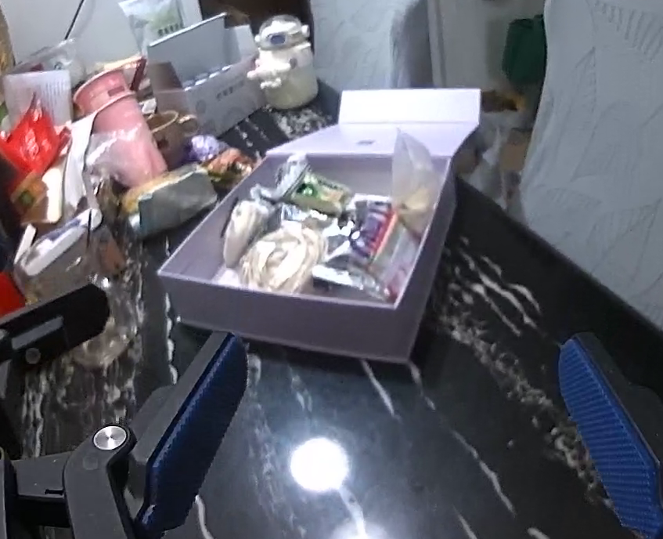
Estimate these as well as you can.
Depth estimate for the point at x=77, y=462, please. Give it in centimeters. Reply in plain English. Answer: The range from the camera to the point at x=77, y=462 is 7.7 cm.
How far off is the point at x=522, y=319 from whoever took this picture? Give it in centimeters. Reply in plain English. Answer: The range from the camera to the point at x=522, y=319 is 36.3 cm.
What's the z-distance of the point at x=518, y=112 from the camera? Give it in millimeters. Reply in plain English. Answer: The z-distance from the camera to the point at x=518, y=112 is 1992 mm.
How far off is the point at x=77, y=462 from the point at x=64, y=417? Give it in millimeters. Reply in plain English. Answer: The Euclidean distance from the point at x=64, y=417 to the point at x=77, y=462 measures 361 mm.
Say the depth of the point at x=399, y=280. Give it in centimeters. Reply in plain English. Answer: The distance between the lens and the point at x=399, y=280 is 38.9 cm.
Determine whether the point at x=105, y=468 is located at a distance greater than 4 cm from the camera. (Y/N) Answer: Y
